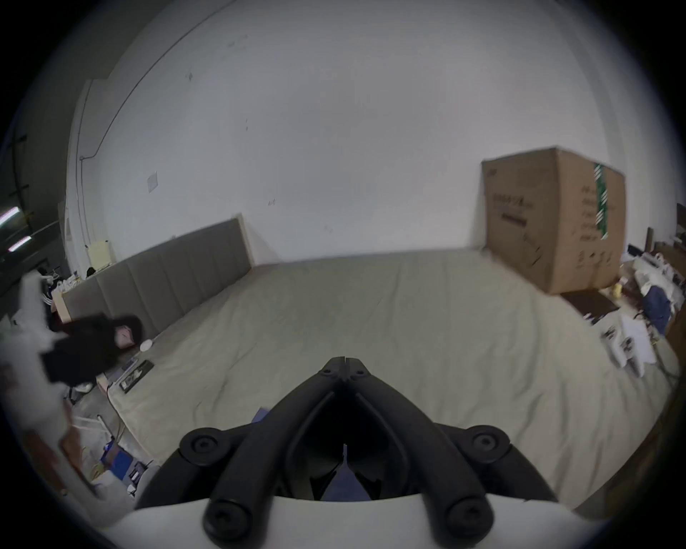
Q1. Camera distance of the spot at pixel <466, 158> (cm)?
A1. 83.4 cm

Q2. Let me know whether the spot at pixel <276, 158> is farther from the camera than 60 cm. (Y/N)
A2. Y

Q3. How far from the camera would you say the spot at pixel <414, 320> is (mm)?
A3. 514 mm

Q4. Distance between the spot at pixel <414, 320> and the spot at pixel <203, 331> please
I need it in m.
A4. 0.701 m

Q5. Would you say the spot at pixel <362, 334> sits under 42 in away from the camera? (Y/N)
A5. Y

